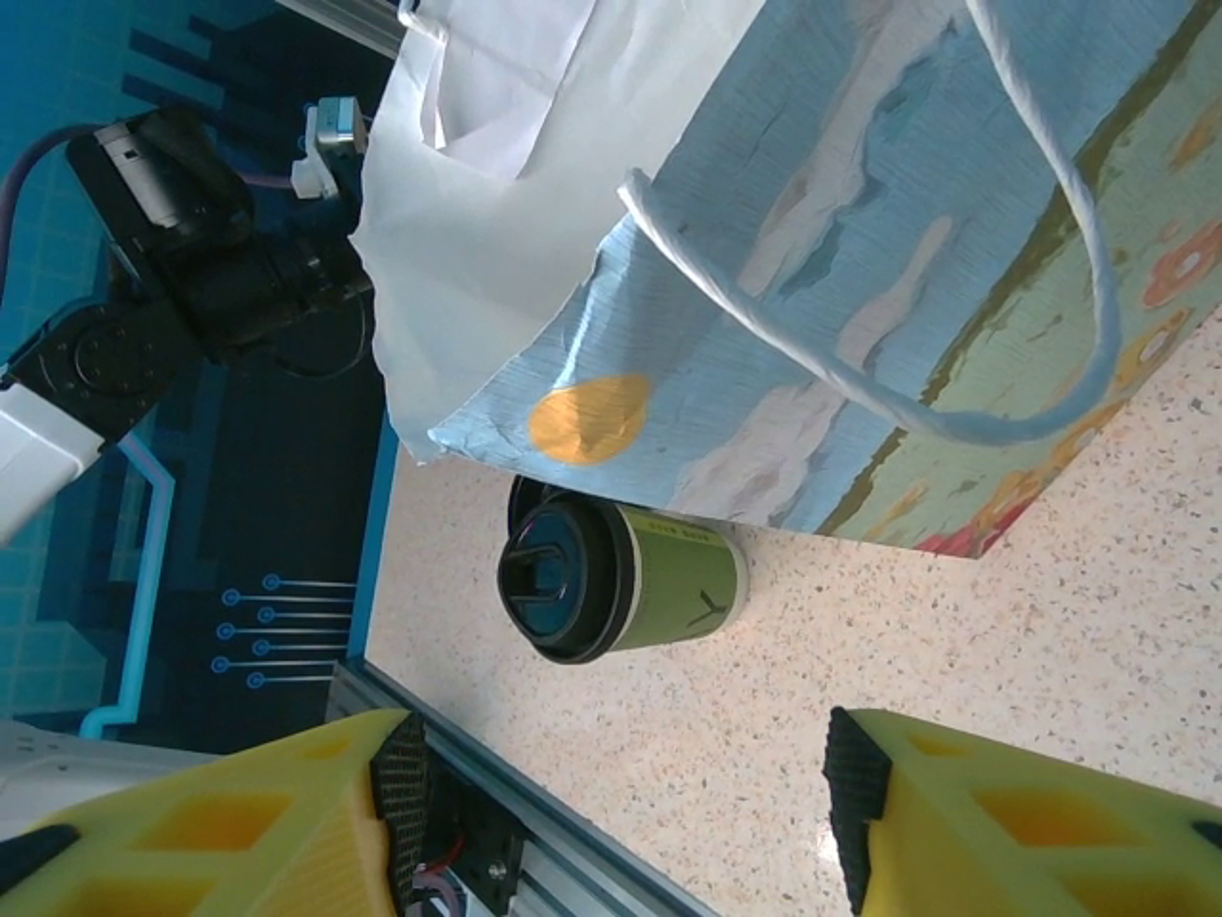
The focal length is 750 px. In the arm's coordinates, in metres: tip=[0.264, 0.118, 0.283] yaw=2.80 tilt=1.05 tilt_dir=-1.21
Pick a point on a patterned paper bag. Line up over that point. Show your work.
Patterned paper bag: pixel (860, 287)
Where the gripper would land: (1193, 684)
Gap right in the image ≈ -0.011 m
Gap up in the image ≈ 0.098 m
Image right, in the arm's axes = (cos(yaw), sin(yaw)) = (cos(2.80), sin(2.80)) = (-0.942, 0.335)
Image up, in the arm's axes = (-sin(yaw), cos(yaw)) = (-0.335, -0.942)
Move = gap right * image right + gap up * image up = -0.011 * (-0.942, 0.335) + 0.098 * (-0.335, -0.942) = (-0.022, -0.096) m
New position = tip + move = (0.264, 0.118) + (-0.022, -0.096) = (0.242, 0.022) m
Distance to move = sqrt((-0.022)^2 + (-0.096)^2) = 0.098 m
Lined up to begin with (within 0.02 m)? 0.098 >= 0.02, so no
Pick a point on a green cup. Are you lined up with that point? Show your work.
Green cup: pixel (619, 579)
Where the gripper would land: (1193, 684)
Gap right in the image ≈ -0.190 m
Gap up in the image ≈ 0.048 m
Image right, in the arm's axes = (cos(yaw), sin(yaw)) = (cos(2.80), sin(2.80)) = (-0.942, 0.335)
Image up, in the arm's axes = (-sin(yaw), cos(yaw)) = (-0.335, -0.942)
Move = gap right * image right + gap up * image up = -0.190 * (-0.942, 0.335) + 0.048 * (-0.335, -0.942) = (0.163, -0.109) m
New position = tip + move = (0.264, 0.118) + (0.163, -0.109) = (0.427, 0.009) m
Distance to move = sqrt(0.163^2 + (-0.109)^2) = 0.196 m
Lined up (within 0.02 m)? 0.196 >= 0.02, so no
